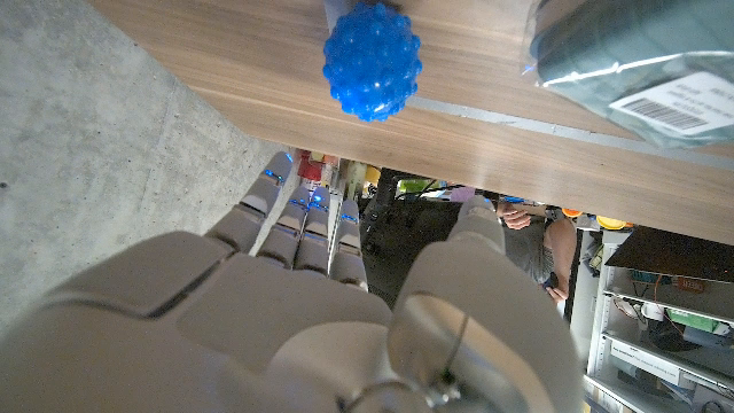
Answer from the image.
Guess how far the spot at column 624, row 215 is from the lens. 0.410m
